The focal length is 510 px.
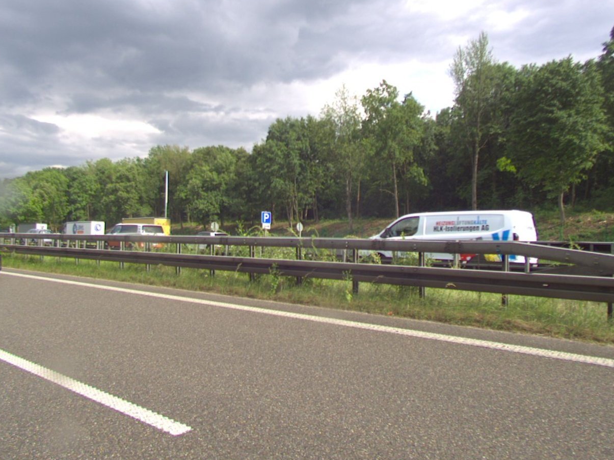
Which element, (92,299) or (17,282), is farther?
(17,282)

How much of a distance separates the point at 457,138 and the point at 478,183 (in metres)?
5.48

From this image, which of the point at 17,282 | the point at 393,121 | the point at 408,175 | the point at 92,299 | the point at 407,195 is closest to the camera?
the point at 92,299

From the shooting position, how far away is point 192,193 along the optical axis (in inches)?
2899

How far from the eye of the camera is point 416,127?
58.5 meters

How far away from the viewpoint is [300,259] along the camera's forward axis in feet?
33.4

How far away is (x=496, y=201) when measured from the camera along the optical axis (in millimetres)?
57540

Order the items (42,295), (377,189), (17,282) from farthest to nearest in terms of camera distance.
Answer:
(377,189) → (17,282) → (42,295)

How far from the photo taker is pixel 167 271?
13429mm

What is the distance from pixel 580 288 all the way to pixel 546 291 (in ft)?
1.28

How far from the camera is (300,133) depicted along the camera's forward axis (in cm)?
7100

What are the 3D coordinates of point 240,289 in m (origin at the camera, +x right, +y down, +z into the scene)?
(-1.35, 1.17, 10.23)

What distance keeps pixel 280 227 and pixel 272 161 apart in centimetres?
1152

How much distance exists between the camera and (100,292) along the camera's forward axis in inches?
425

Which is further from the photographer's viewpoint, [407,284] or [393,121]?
[393,121]

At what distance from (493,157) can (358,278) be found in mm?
54871

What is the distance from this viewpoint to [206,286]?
10.9 metres

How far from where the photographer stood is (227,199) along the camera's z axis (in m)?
73.8

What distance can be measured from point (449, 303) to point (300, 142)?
6422 cm

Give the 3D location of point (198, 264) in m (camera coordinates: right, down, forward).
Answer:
(-2.49, 0.77, 11.59)

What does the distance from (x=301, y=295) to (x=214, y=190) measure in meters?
66.6

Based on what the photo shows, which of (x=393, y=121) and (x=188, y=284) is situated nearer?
(x=188, y=284)

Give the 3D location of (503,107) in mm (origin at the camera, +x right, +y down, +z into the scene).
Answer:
(21019, -12892, 55421)
